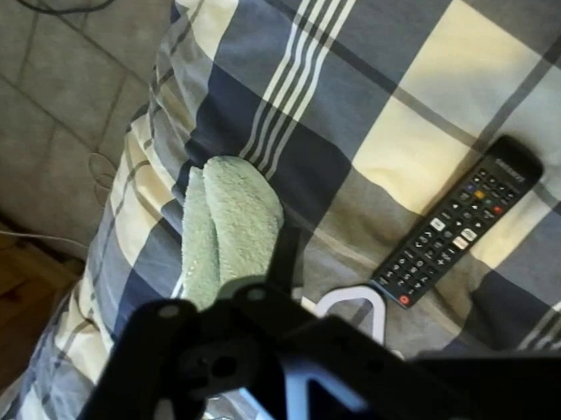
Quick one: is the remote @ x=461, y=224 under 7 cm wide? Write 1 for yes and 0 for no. 1
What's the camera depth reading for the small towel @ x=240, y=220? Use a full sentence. The depth of the small towel @ x=240, y=220 is 43.5 cm.
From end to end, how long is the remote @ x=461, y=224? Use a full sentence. A ruler laid along the remote @ x=461, y=224 would read about 17.4 cm.
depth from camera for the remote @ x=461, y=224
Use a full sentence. In camera coordinates, the remote @ x=461, y=224 has a depth of 38.4 cm.
